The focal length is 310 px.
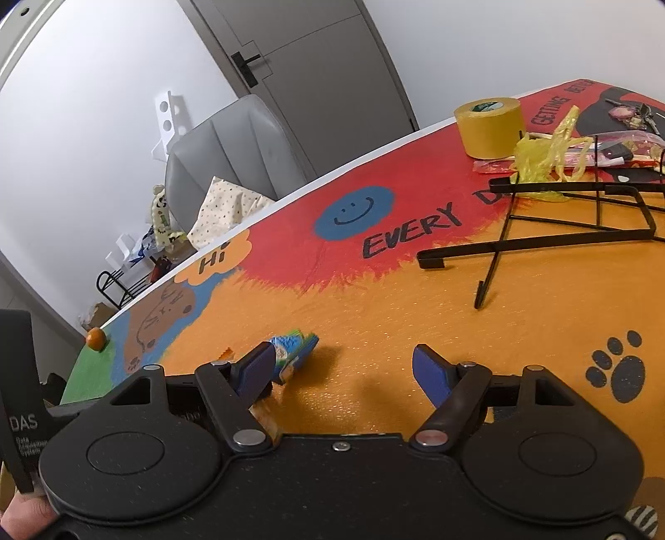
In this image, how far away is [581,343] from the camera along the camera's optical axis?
136 millimetres

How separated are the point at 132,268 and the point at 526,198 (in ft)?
7.911

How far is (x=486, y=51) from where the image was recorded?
0.684m

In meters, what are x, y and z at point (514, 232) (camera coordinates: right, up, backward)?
(0.135, 0.032, -0.214)

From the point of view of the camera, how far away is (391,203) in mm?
316

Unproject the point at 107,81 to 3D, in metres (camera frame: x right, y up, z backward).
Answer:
(-1.380, 1.141, -1.170)

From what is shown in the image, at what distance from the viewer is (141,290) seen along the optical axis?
198.1cm

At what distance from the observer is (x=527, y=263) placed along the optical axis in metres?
0.191

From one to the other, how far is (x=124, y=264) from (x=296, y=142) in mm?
1377

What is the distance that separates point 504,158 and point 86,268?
8.895ft

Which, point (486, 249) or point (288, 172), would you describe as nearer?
point (486, 249)

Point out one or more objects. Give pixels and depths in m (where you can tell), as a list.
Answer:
- small orange [96, 339]: 0.410 m
- packet [293, 347]: 0.207 m
- yellow wrapper [540, 154]: 0.212 m
- black wire rack [582, 216]

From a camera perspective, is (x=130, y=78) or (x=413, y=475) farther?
(x=130, y=78)

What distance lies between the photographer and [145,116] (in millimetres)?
1389

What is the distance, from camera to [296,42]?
4.401ft

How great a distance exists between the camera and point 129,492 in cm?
3.3

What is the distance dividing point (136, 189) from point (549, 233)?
2124 mm

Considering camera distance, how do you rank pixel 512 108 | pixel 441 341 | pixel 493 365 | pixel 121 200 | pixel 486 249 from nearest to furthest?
pixel 493 365 < pixel 441 341 < pixel 486 249 < pixel 512 108 < pixel 121 200
